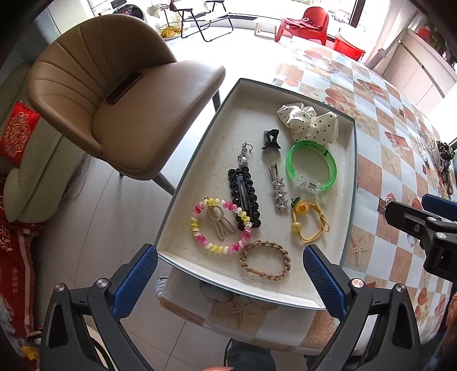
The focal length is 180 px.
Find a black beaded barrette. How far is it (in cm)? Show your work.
Pixel: (243, 192)
Endpoints: (232, 200), (256, 195)
Span in pixels = sqrt((256 - 232)^2 + (200 - 195)^2) = 25 px
Real span ≈ 2.9 cm
Depth = focal length * real span / span in pixels = 180 * 2.9 / 25 = 20.9 cm
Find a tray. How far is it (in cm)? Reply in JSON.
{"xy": [248, 110], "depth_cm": 26.4}
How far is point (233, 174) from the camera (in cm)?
22.5
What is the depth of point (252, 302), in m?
0.184
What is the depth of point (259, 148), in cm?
24.1
